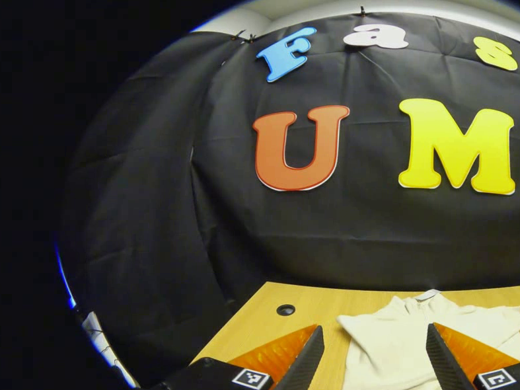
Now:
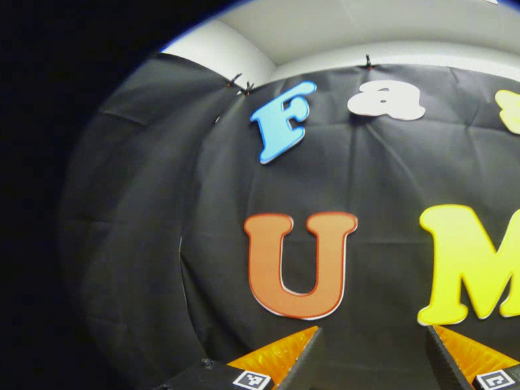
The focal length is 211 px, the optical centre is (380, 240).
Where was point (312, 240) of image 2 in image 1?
[312, 126]
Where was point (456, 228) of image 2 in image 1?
[428, 113]
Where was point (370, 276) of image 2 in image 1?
[358, 150]
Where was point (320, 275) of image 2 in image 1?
[318, 151]
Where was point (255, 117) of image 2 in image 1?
[261, 54]
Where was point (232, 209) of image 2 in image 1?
[242, 116]
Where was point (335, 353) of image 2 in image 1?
[328, 221]
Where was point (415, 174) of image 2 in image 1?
[397, 79]
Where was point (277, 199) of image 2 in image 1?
[282, 103]
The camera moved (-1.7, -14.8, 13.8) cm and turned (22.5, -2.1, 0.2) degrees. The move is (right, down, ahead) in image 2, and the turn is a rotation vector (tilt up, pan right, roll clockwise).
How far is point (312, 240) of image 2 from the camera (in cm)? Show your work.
Same point in image 1: (312, 126)
Lens distortion: too large to triangulate
Estimated depth ≈ 49.2 cm
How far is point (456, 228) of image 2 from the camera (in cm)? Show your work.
Same point in image 1: (428, 113)
Lens distortion: too large to triangulate
Estimated depth ≈ 44.8 cm
